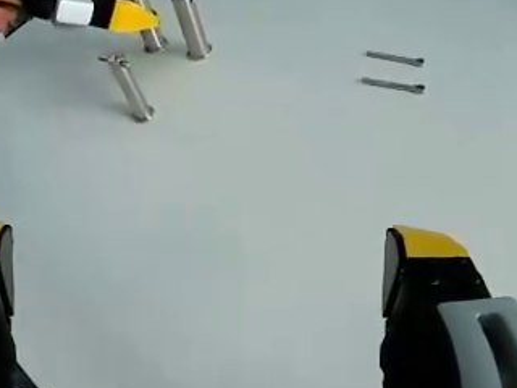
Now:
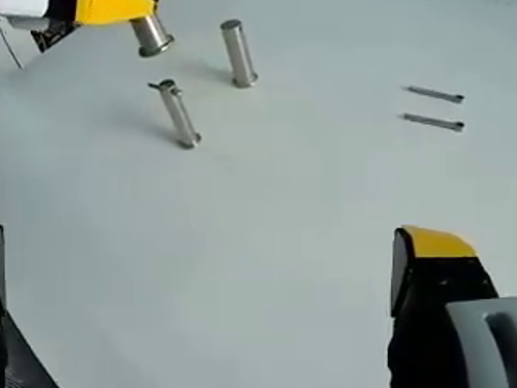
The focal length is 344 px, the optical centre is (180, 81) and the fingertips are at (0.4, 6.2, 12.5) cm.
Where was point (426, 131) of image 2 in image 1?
[385, 95]
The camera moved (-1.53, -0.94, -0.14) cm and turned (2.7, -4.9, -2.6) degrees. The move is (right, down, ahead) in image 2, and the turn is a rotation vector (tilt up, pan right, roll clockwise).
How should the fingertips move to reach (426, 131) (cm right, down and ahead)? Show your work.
Match in image 1: (385, 95)
Lens distortion: too large to triangulate
Depth by eye ~ 21.1 cm
Right of the camera ~ 18.7 cm
Down from the camera ~ 3.8 cm
From the fingertips = (right, down, depth) - fingertips = (18.7, 3.8, 21.1) - (0.4, 6.2, 12.5) = (18.3, -2.4, 8.6) cm
Between the fingers? no
